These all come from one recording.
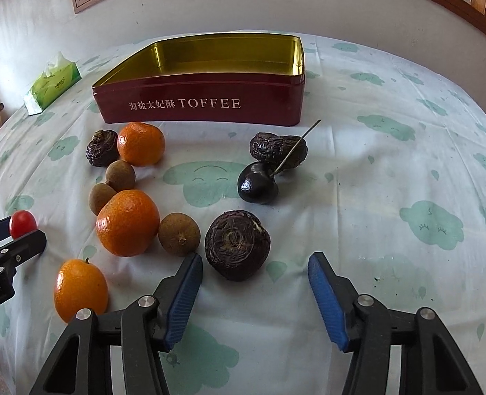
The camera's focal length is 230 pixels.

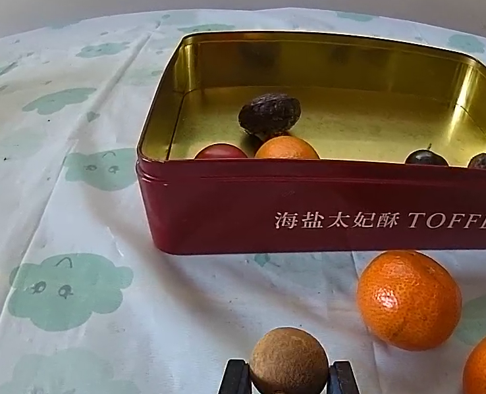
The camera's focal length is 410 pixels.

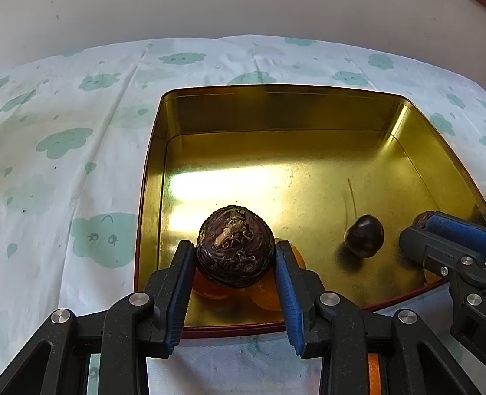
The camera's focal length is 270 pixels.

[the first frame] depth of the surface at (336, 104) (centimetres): 23
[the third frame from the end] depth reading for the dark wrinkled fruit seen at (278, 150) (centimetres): 14
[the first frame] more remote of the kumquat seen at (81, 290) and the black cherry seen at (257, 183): black cherry
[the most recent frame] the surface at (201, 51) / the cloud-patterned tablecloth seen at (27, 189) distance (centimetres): 31
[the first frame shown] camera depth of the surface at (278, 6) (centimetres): 46
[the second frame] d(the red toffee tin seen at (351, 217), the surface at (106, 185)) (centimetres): 14
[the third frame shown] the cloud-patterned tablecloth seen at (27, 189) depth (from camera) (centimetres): 19
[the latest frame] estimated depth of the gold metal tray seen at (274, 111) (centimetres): 23
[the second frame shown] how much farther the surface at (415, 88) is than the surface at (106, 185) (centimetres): 8
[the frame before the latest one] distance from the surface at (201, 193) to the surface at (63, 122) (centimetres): 19
